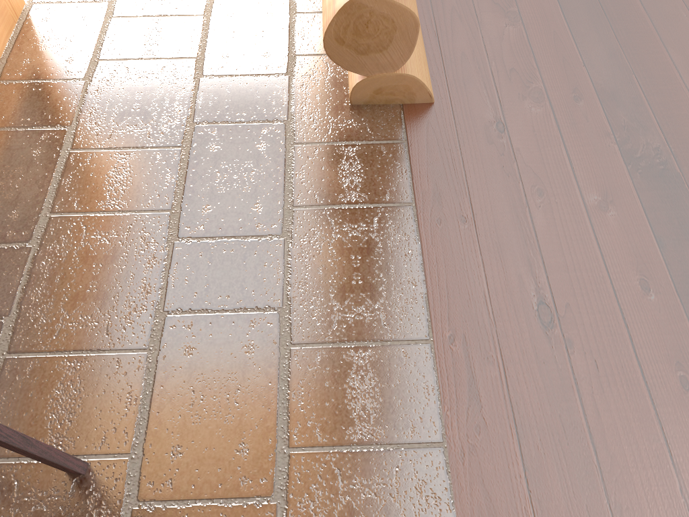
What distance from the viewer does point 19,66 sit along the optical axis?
2.45 m

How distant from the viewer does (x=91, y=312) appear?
5.90 ft

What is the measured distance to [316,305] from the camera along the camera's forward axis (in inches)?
71.2

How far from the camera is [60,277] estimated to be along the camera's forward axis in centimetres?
187

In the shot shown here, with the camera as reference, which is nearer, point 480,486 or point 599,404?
point 480,486

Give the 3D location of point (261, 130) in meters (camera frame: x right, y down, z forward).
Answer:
(-0.31, -0.48, 2.24)

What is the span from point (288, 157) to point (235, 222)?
1.12ft

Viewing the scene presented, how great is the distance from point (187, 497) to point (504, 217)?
129 cm

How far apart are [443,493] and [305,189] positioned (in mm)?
1079

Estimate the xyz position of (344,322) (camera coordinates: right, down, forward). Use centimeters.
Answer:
(0, 19, 178)

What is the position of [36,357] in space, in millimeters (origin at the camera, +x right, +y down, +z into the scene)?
(-885, 283, 1715)

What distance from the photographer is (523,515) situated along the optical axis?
1.47 m

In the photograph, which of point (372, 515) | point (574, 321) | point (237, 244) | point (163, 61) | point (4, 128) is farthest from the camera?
point (163, 61)

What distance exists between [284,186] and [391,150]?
0.42m

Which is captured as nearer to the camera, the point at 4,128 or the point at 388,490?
the point at 388,490

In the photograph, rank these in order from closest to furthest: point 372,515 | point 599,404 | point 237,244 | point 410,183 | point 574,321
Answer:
point 372,515 < point 599,404 < point 574,321 < point 237,244 < point 410,183

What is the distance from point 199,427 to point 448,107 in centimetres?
148

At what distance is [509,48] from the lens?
8.24 feet

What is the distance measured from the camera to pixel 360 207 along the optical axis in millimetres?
2025

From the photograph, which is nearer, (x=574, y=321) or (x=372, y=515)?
(x=372, y=515)

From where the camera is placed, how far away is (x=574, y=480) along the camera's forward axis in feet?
4.98

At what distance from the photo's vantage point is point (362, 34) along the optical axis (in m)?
2.06

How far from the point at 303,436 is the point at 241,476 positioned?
0.18 meters
